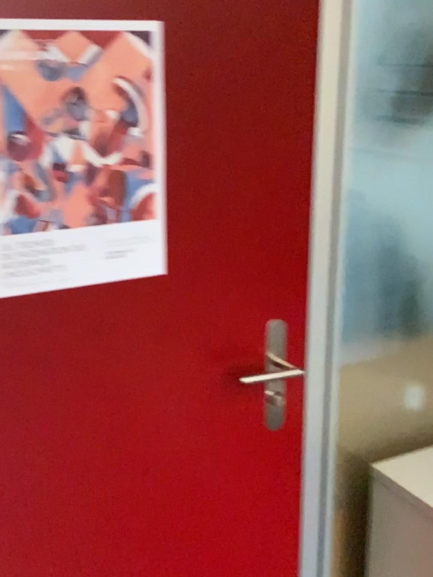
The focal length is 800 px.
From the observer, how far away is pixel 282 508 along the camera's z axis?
1647 millimetres

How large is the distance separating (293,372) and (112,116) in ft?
2.04

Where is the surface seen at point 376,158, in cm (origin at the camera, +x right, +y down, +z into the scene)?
(58, -47, 289)

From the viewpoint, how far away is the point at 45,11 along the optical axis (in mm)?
1158

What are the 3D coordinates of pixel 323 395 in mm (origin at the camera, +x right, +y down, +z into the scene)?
(212, 211, 1597)

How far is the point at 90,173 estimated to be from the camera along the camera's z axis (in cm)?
125

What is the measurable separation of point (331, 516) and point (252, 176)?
0.78m

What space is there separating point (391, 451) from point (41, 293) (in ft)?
3.44

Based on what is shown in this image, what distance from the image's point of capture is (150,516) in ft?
4.89

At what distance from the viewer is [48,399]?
1.33 meters

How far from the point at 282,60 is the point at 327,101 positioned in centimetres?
12

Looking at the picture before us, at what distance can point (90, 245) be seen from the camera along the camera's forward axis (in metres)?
1.29

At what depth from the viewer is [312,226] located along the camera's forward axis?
1485 mm

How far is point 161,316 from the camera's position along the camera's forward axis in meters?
1.39

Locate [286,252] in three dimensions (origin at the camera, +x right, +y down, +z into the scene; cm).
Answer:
(13, -7, 148)

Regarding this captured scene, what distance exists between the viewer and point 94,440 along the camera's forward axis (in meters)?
1.39
